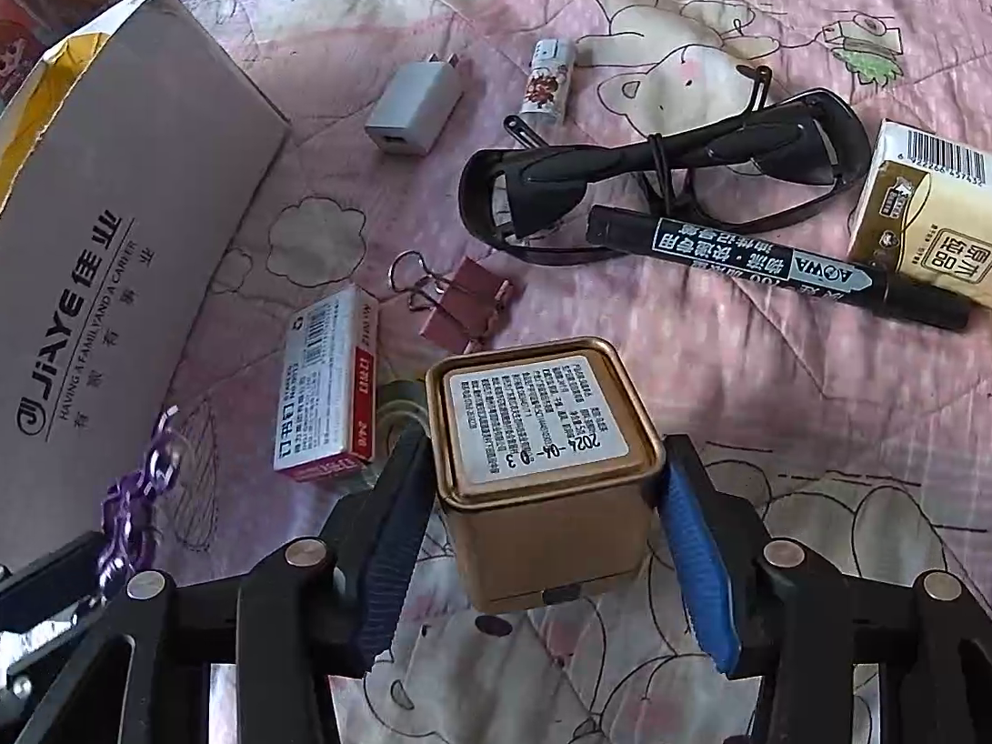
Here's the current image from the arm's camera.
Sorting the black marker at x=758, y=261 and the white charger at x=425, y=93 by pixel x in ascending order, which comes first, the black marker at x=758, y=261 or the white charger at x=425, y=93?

the white charger

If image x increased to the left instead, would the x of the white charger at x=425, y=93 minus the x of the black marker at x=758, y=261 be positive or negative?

positive

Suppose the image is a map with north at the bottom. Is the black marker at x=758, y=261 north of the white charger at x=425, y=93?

yes

